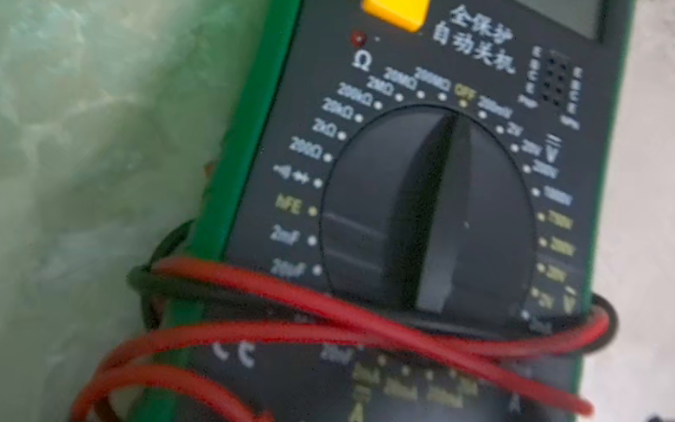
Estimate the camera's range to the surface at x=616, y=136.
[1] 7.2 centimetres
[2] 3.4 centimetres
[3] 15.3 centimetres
3
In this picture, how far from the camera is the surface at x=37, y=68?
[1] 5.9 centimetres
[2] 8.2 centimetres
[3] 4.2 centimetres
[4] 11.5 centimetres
4
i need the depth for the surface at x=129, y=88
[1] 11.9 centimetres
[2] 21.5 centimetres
1
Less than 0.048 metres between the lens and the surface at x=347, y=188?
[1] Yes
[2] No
2
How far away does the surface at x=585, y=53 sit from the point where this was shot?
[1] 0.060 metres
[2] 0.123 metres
2
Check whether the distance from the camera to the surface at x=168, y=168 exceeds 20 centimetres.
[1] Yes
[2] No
2
